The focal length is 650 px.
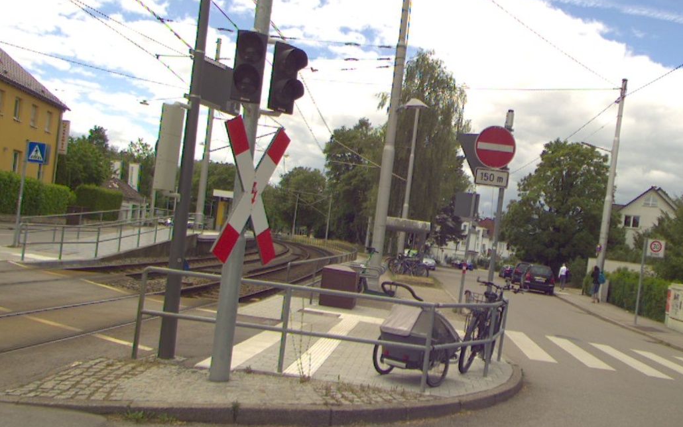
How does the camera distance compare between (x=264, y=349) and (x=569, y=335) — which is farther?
(x=569, y=335)

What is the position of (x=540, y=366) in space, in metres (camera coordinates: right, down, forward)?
(3.17, 2.35, 10.02)

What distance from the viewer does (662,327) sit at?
21.3 metres

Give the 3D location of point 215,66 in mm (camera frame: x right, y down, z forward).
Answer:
(-1347, -1530, 7448)

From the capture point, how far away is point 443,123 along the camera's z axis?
4446cm

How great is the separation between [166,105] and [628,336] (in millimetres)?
15724

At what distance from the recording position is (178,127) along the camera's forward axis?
272 inches

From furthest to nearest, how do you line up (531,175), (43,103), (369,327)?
1. (531,175)
2. (43,103)
3. (369,327)

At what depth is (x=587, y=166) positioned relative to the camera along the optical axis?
5738 cm

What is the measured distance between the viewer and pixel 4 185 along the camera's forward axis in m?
39.3

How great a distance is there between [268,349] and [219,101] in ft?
9.49

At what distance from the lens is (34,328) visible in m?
8.27

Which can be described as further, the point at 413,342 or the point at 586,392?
the point at 586,392

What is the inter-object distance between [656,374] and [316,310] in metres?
6.64

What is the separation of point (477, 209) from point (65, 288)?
30.2ft

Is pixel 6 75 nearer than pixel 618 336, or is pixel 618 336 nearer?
pixel 618 336

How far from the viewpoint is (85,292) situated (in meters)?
12.5

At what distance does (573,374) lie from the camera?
31.9 feet

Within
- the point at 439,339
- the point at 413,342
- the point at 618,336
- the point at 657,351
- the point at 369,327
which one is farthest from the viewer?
the point at 618,336

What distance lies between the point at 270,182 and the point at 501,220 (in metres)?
57.8

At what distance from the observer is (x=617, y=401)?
7.94 meters

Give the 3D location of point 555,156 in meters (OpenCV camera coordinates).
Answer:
(19.60, -5.02, 58.38)

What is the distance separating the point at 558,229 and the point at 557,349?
49.8m
